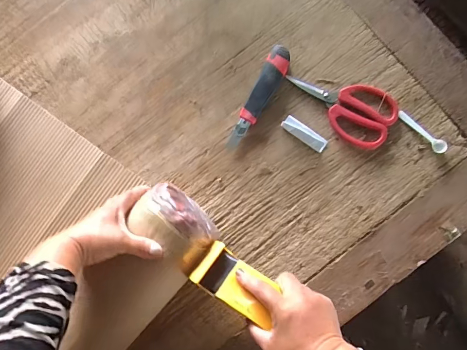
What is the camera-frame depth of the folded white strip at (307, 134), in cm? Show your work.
Opposite edges: (284, 120), (324, 148)
Real size across the view ≈ 8.2 cm
Apparent size = √((324 - 284)² + (148 - 120)²) = 49 px
Focal length ≈ 340 px
Depth = focal length × real size / apparent size = 340 × 8.2 / 49 = 56.9 cm
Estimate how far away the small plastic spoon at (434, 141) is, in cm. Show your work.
Opposite edges: (398, 116), (446, 150)
Real size across the view ≈ 9.6 cm
Apparent size = √((446 - 398)² + (150 - 116)²) = 59 px
Depth = focal length × real size / apparent size = 340 × 9.6 / 59 = 55.3 cm
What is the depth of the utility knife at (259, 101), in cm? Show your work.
Opposite edges: (284, 46), (233, 148)
Real size across the view ≈ 19.1 cm
Apparent size = √((284 - 233)² + (148 - 46)²) = 114 px
Depth = focal length × real size / apparent size = 340 × 19.1 / 114 = 57.0 cm
